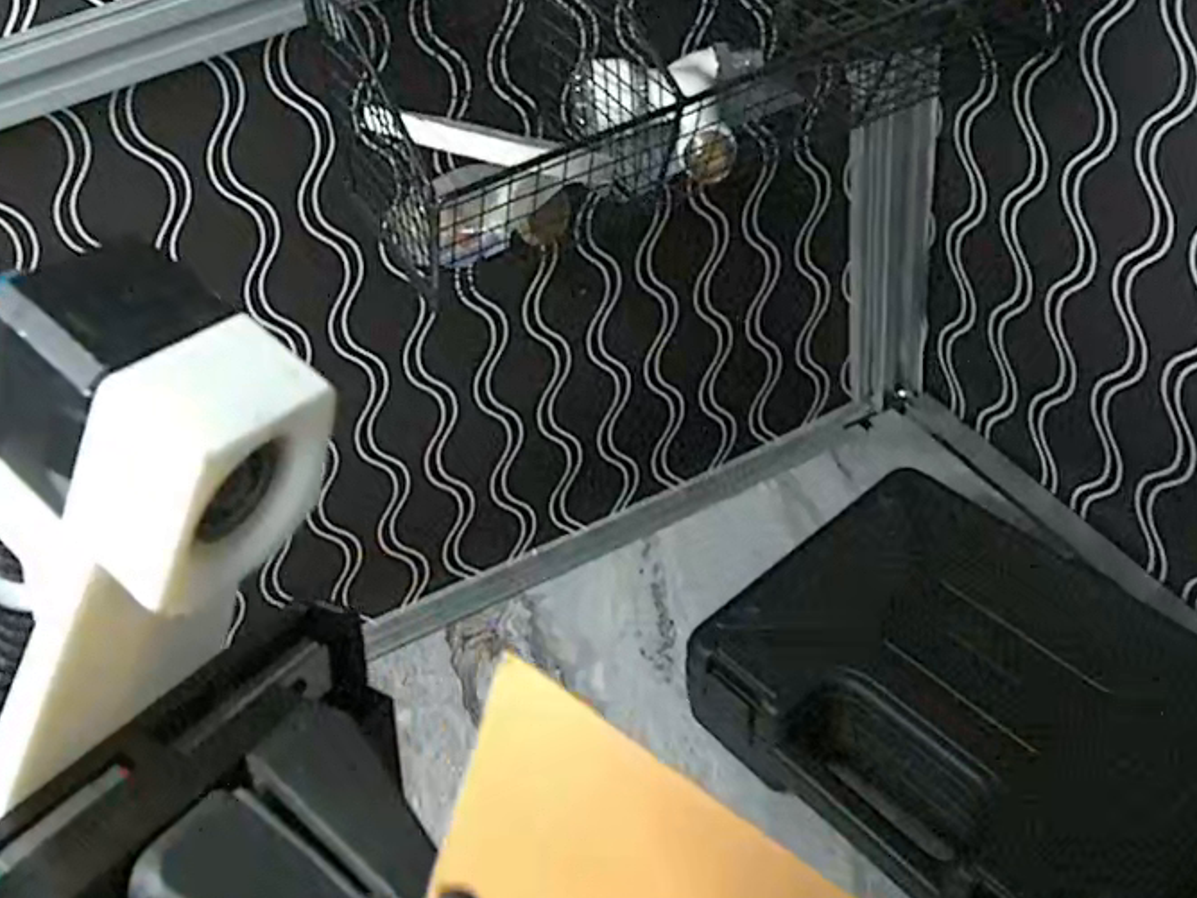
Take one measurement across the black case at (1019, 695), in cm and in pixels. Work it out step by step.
Physical size ≈ 18.7 cm
Edge pixels: (878, 866), (1114, 581)
Apparent size = √((1114 − 878)² + (866 − 581)²) = 370 px
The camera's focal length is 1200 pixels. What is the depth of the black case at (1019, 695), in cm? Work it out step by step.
Depth = focal length × physical size ÷ apparent size = 1200 × 18.7 ÷ 370 = 60.6 cm
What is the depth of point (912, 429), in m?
0.838
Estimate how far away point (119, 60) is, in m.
0.576
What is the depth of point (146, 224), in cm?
64.3
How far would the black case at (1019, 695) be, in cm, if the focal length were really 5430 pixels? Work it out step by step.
Depth = focal length × physical size ÷ apparent size = 5430 × 18.7 ÷ 370 = 274.4 cm
